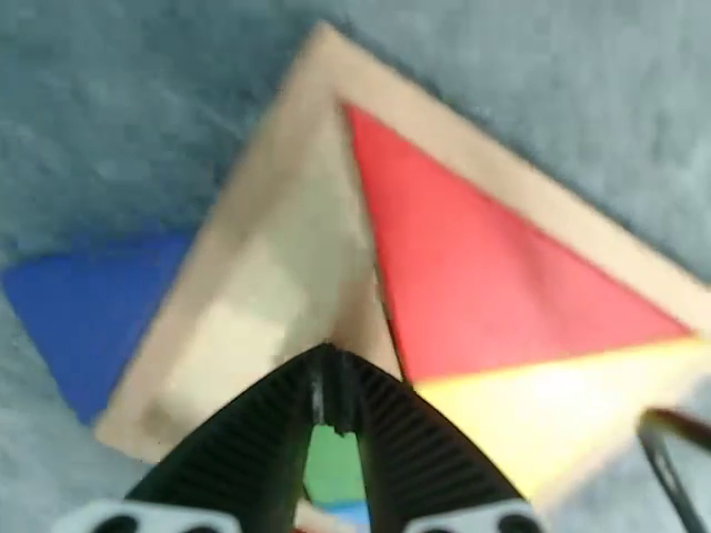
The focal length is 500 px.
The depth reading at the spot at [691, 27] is 9.6 centimeters.
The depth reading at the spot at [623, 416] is 12.8 centimeters.
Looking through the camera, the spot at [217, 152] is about 10.7 centimeters away.
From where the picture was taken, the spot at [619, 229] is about 10.8 centimeters away.
